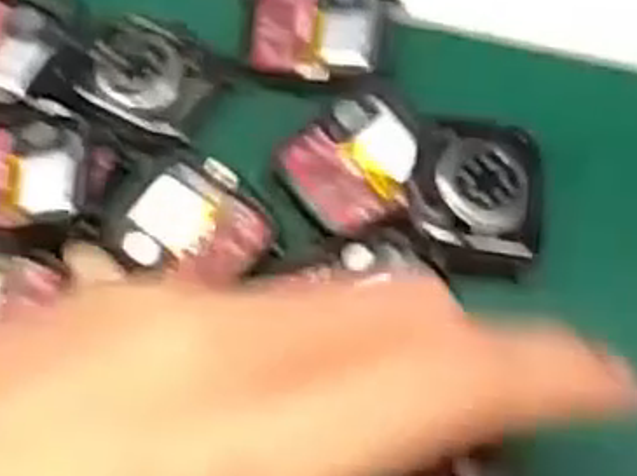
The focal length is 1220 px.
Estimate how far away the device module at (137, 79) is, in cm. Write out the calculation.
Edge pixels: (82, 44), (212, 102)
Real span ≈ 4.2 cm
Apparent span = sqrt((212 - 82)^2 + (102 - 44)^2) = 142 px
Distance = focal length * real span / apparent span = 1220 * 4.2 / 142 = 36.1 cm
